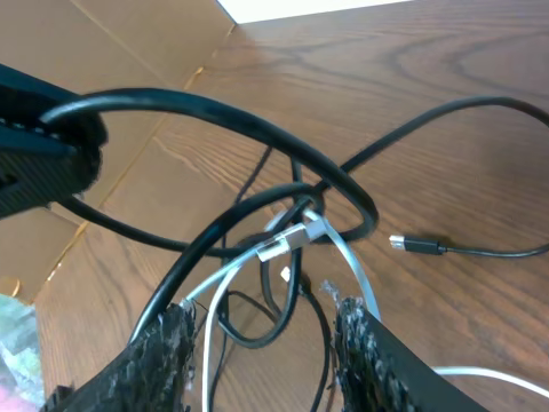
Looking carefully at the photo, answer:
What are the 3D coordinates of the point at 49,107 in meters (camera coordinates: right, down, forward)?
(-0.052, -0.023, 0.082)

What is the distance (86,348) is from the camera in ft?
1.89

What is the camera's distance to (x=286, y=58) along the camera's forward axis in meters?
0.64

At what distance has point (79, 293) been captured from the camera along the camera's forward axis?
68.7cm

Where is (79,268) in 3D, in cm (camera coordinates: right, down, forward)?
(-40.4, 12.9, 74.3)

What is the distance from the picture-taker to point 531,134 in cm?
31.9

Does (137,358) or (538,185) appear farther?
(538,185)

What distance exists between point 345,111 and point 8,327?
88.0 centimetres

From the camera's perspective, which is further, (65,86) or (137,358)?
(65,86)

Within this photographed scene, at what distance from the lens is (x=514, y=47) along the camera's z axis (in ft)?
1.22

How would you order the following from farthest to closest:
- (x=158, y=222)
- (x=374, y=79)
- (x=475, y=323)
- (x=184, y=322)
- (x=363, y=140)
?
(x=158, y=222)
(x=374, y=79)
(x=363, y=140)
(x=475, y=323)
(x=184, y=322)

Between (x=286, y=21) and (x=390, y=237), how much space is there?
0.54 metres

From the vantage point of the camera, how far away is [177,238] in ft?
1.87

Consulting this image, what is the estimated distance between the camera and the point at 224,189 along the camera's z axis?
0.56 m

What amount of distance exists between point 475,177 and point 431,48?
194 mm

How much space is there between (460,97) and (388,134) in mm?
76

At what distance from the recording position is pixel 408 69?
446 mm

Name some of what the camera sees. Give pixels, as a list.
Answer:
- black cable (495, 101)
